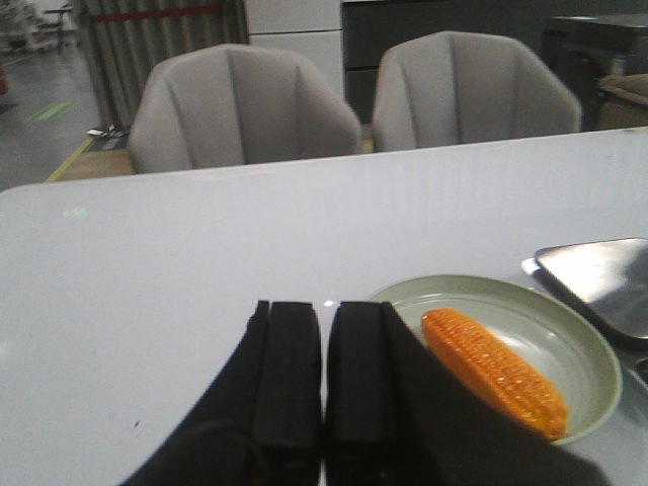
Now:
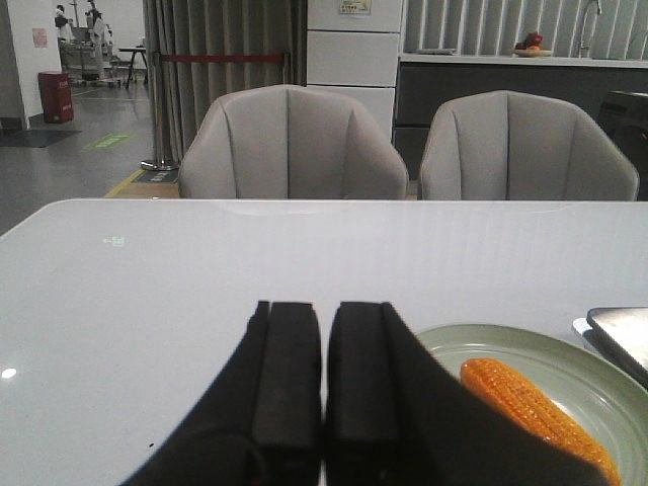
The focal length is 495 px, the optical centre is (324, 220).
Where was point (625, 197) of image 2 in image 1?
[568, 128]
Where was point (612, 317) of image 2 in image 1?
[556, 256]
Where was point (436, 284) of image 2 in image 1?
[395, 238]
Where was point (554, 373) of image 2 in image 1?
[506, 313]
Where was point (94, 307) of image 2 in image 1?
[61, 302]
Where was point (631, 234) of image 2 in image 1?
[574, 167]
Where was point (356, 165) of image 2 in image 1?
[309, 122]
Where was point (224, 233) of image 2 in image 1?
[182, 209]
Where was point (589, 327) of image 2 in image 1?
[537, 267]
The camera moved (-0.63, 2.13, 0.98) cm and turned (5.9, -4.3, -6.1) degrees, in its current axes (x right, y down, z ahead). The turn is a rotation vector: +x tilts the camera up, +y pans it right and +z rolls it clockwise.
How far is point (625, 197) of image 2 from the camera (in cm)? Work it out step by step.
Match in image 1: (568, 128)
Lens distortion: small
Without the rotation = (568, 128) rotated by (-5.9, 4.3, 6.1) degrees = (619, 206)
Disparity in y = 206 − 197 = 9 px, too small to triangulate
Depth by eye ≈ 108.4 cm
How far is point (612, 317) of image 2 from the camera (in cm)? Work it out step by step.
Match in image 1: (556, 256)
Lens distortion: small
Without the rotation = (556, 256) rotated by (-5.9, 4.3, 6.1) degrees = (599, 338)
Disparity in y = 338 − 317 = 21 px
Pixels from centre = 338 − 220 = 118 px
Depth = (focal length × move down − pixels from centre × move ahead) / disparity = (495 × 2.13 − 118 × 0.98) / 21 = (1054.35 − 115.64) / 21 = 938.71 / 21 = 44.7 cm
